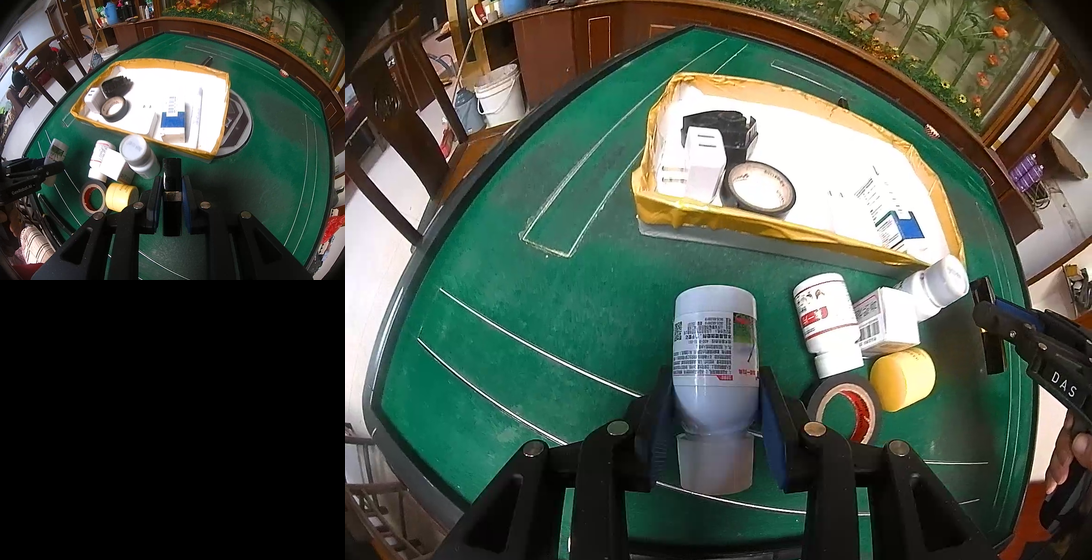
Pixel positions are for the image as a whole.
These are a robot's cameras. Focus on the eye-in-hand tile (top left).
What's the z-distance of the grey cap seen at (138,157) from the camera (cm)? about 12.5 cm
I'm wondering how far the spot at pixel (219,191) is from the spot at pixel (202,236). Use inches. about 2.8 in
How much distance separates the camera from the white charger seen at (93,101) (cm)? about 22.1 cm
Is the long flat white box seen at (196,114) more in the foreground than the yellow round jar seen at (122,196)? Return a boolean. false
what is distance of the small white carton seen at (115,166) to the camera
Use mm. about 153 mm
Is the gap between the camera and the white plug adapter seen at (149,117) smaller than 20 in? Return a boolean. true
